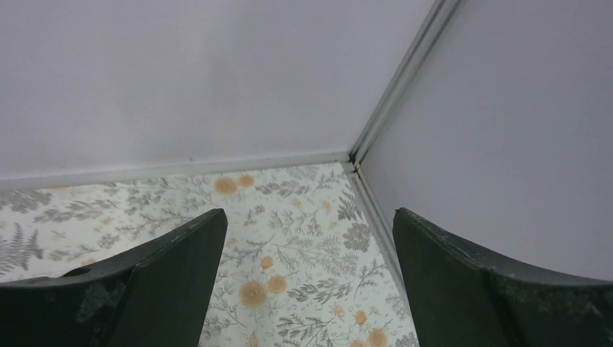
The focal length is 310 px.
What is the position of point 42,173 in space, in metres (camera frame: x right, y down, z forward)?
(-0.426, -0.005, 0.493)

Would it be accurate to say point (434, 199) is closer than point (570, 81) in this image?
No

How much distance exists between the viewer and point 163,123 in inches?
19.41

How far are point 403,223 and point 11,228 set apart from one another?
1.823 ft

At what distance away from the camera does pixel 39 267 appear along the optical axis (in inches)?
16.48

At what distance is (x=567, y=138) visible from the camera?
360 millimetres

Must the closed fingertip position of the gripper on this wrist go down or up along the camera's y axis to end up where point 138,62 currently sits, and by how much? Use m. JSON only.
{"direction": "up", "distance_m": 0.166}

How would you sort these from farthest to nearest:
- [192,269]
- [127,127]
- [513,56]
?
[127,127] → [513,56] → [192,269]

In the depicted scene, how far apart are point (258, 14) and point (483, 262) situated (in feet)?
1.345

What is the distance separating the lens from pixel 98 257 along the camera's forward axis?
0.445 meters

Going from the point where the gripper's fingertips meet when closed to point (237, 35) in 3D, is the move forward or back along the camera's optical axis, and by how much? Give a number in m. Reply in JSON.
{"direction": "forward", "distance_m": 0.265}

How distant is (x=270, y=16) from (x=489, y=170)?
37.3cm

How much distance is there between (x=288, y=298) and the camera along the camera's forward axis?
0.484 m

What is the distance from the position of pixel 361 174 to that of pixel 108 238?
0.501m

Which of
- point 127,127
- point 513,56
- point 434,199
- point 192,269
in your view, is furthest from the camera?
point 434,199

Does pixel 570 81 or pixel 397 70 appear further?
pixel 397 70

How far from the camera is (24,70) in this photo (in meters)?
0.365

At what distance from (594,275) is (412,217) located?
376 millimetres

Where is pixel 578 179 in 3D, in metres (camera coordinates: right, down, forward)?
(0.308, 0.003, 0.354)

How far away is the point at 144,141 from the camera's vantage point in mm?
510

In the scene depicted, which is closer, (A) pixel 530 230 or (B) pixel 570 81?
(B) pixel 570 81

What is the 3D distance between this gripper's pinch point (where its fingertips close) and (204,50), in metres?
0.354

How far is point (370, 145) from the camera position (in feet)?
2.257

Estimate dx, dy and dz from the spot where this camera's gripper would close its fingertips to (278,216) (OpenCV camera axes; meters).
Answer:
(-0.055, 0.053, 0.416)

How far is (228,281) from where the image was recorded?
1.552 feet

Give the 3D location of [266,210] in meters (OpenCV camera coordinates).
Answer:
(-0.078, 0.061, 0.566)

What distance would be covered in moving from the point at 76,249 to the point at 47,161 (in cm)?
15.2
